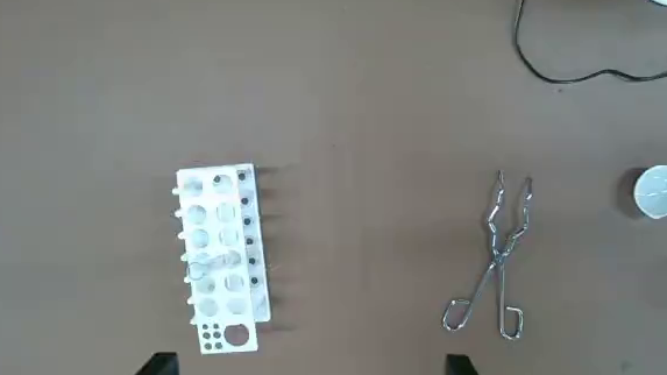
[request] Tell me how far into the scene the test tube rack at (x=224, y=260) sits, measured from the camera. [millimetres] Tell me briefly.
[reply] Measured from the camera, the test tube rack at (x=224, y=260) is 529 mm away.
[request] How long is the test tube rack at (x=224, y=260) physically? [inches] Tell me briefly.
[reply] The object referred to as the test tube rack at (x=224, y=260) is roughly 8.8 in long.
